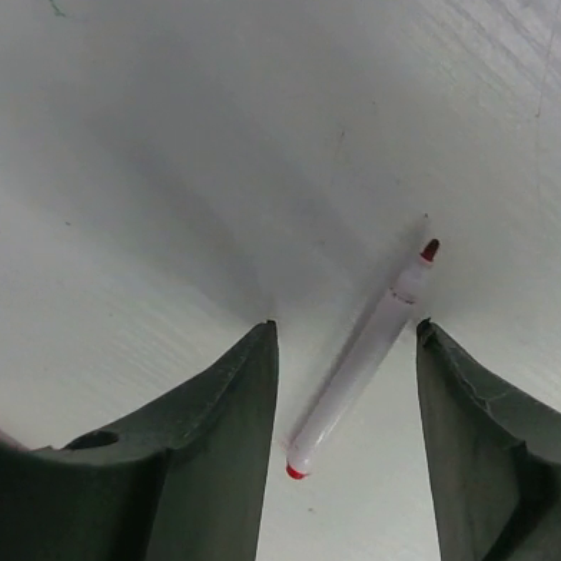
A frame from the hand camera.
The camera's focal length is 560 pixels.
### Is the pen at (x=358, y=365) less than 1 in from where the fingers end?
yes

